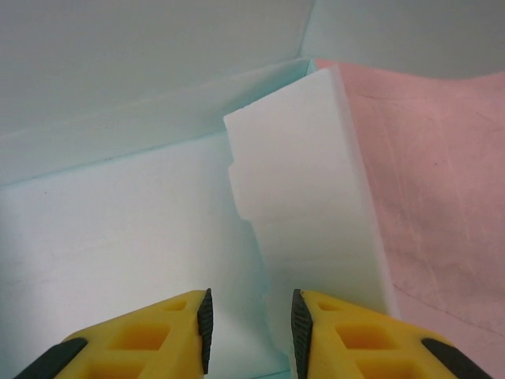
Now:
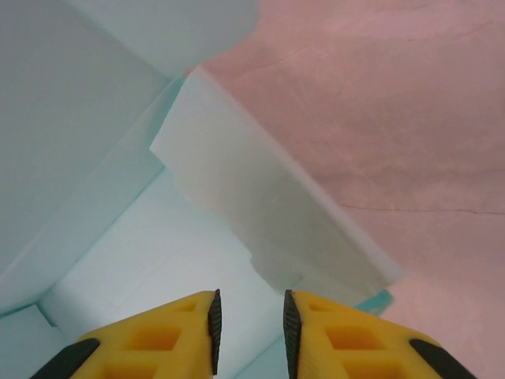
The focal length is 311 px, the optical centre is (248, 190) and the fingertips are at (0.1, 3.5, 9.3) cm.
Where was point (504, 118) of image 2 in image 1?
out of view
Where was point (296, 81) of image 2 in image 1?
[397, 130]
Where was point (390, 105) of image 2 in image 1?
[483, 200]
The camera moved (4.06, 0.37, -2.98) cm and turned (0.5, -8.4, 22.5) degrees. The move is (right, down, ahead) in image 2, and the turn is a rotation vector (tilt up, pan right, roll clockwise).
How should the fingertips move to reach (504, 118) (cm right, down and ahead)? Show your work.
In image 1: out of view, so can't triangulate
Depth ≈ 12.8 cm
Right of the camera ≈ 10.7 cm
Down from the camera ≈ -3.0 cm
From the fingertips = (right, down, depth) − fingertips = (10.7, -3.0, 12.8) − (0.1, 3.5, 9.3) = (10.6, -6.5, 3.5) cm
Between the fingers? no
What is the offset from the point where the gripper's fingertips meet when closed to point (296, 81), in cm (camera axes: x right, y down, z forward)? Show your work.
In image 1: (397, 130)
Lens distortion: small
Corrected for the turn = (397, 130) rotated by (-0.5, 8.4, -22.5) degrees = (418, 62)
Shift in x = 418 − 296 = 122 px
Pixels from centre = 418 − 248 = 170 px
Depth = (focal length × move right − pixels from centre × move ahead) / shift = (311 × 4.06 − 170 × (-2.98)) / 122 = (1262.66 − (-506.6)) / 122 = 1769.26 / 122 = 14.5 cm
Right of the camera = (x − centre x) × depth / focal length = (296 − 248) × 14.5 / 311 = 2.2 cm
Down from the camera = (y − centre y) × depth / focal length = (81 − 190) × 14.5 / 311 = -5.1 cm
From the fingertips = (right, down, depth) − fingertips = (2.2, -5.1, 14.5) − (0.1, 3.5, 9.3) = (2.1, -8.6, 5.2) cm
Between the fingers? no
